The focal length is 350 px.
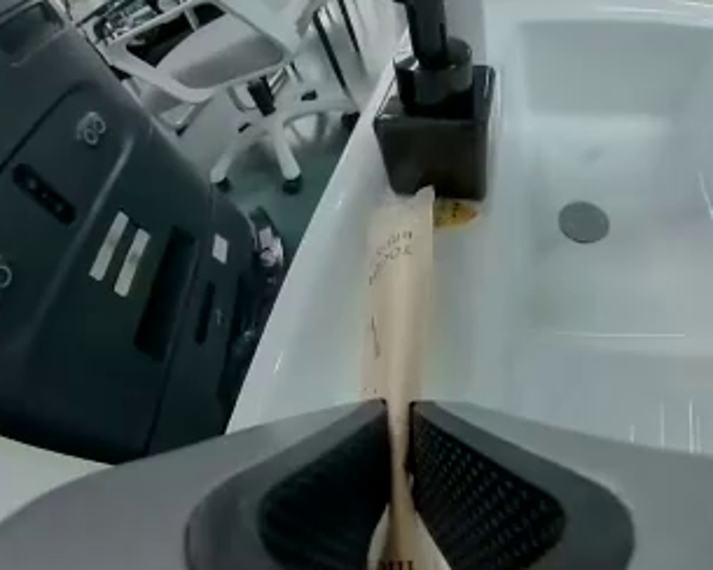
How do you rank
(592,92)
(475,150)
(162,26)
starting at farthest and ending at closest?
1. (162,26)
2. (592,92)
3. (475,150)

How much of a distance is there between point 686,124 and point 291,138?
44.63 inches

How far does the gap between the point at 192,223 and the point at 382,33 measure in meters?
1.685

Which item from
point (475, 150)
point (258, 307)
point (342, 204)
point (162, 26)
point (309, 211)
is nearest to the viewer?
point (475, 150)

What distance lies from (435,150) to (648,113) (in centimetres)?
40.0

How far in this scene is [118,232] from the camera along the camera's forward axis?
0.422m

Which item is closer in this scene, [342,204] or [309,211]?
[342,204]

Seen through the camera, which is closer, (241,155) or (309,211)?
(309,211)

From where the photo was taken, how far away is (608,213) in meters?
0.338

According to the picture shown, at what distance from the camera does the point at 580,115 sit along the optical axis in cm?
38.3

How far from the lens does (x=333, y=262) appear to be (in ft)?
0.652

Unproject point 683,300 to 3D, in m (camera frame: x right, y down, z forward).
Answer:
(0.328, 0.027, 0.274)

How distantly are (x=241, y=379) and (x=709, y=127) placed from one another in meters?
0.792

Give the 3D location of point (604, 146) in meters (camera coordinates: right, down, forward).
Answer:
(0.320, -0.174, 0.368)

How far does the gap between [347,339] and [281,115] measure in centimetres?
105.6

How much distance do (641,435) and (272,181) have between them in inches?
42.55

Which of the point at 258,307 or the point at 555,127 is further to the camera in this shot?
the point at 258,307

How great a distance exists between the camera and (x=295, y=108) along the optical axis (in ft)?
3.491

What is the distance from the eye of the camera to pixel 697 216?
0.292 m

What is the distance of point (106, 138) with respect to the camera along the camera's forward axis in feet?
1.329

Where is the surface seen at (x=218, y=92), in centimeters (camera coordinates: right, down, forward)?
(-34.7, -46.0, 75.9)

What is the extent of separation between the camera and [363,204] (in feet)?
0.711

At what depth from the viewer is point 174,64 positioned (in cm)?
74.3
